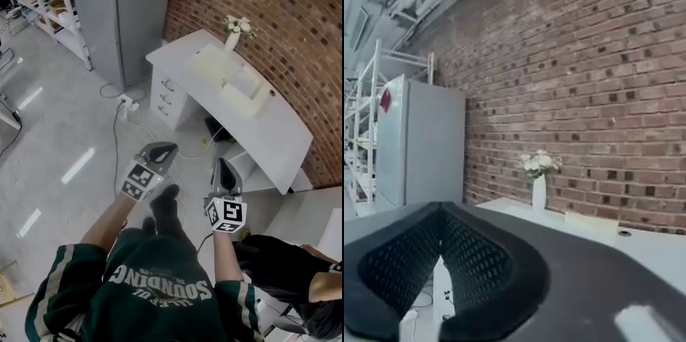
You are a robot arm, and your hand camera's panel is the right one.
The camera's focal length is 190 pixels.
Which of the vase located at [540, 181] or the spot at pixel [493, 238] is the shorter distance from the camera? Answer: spot at pixel [493, 238]
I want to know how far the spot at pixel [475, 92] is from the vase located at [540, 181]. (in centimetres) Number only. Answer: 82.4
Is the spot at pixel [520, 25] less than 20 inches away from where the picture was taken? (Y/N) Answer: N
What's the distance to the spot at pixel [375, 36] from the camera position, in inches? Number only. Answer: 63.3
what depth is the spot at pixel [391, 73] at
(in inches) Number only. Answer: 58.6
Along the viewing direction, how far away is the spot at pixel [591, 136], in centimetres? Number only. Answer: 97.3
